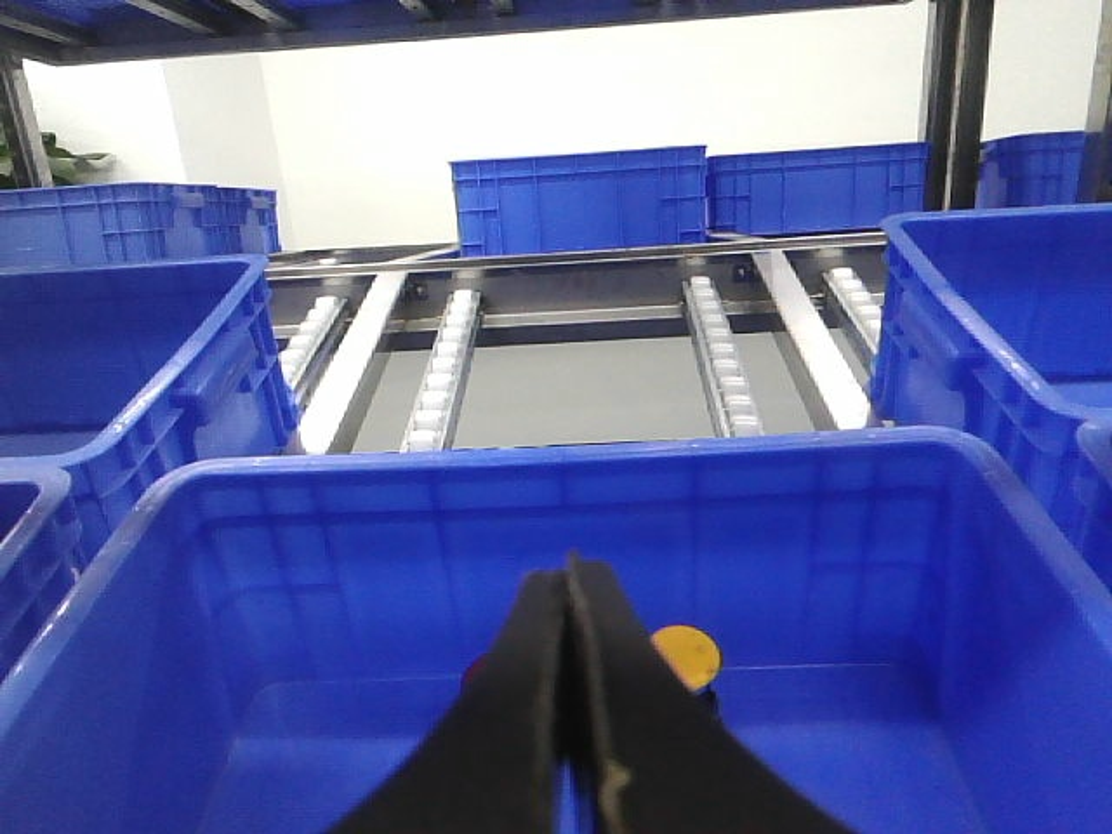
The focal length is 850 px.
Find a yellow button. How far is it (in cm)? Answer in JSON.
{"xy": [688, 650], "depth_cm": 43.6}
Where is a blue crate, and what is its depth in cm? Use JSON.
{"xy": [622, 198], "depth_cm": 146.7}
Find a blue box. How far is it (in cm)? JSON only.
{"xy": [831, 190], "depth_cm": 181.3}
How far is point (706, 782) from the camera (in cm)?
6.7
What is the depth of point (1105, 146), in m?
1.202
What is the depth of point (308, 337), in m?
0.997
